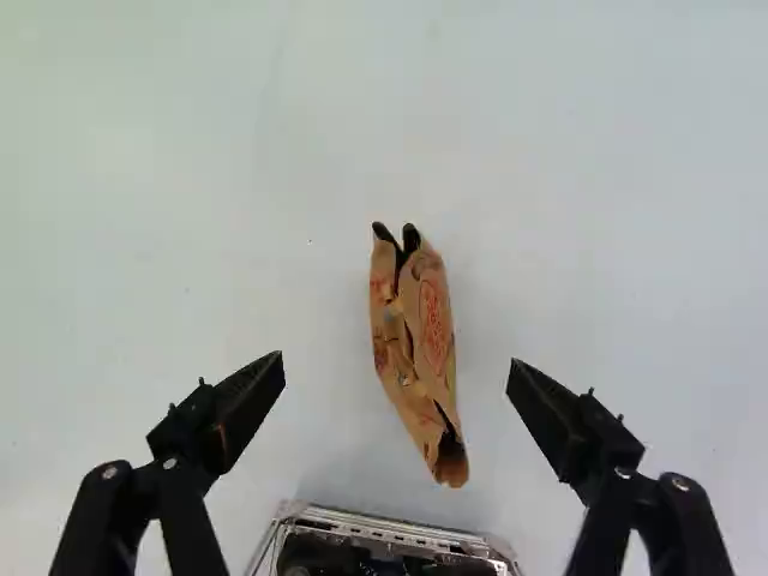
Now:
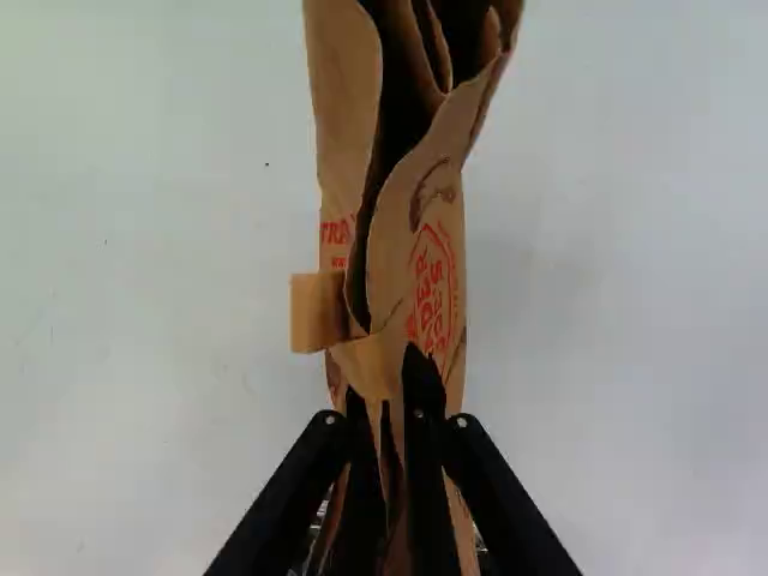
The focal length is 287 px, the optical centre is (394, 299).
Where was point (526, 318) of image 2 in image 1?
[496, 352]
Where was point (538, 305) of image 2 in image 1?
[504, 342]
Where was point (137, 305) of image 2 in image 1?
[199, 338]
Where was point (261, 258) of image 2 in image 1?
[298, 304]
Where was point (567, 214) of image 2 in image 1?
[518, 276]
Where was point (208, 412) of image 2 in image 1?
hidden
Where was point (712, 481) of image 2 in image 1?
hidden
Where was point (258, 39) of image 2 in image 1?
[311, 166]
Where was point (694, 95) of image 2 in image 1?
[598, 198]
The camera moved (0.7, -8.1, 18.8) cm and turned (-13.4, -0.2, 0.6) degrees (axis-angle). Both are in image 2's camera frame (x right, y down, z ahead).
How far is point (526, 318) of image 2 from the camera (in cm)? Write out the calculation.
Same point in image 1: (496, 352)
Lens distortion: small
Without the rotation = (496, 352) rotated by (13.4, 0.2, -0.6) degrees = (496, 283)
Disparity in y = 283 - 318 = -35 px
Pixels from centre = 283 - 299 = -16 px
Depth = (focal length × move down - pixels from centre × move ahead) / disparity = (287 × (-8.1) - (-16) × 18.8) / (-35) = (-2324.7 - (-300.8)) / (-35) = -2023.9 / (-35) = 57.8 cm
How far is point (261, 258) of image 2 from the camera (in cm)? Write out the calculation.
Same point in image 1: (298, 304)
Lens distortion: small
Without the rotation = (298, 304) rotated by (13.4, 0.2, -0.6) degrees = (297, 237)
Disparity in x = 297 - 261 = 36 px
Pixels from centre = 297 - 394 = -97 px
Depth = (focal length × move right - pixels from centre × move ahead) / disparity = (287 × 0.7 - (-97) × 18.8) / 36 = (200.9 - (-1823.6)) / 36 = 2024.5 / 36 = 56.2 cm
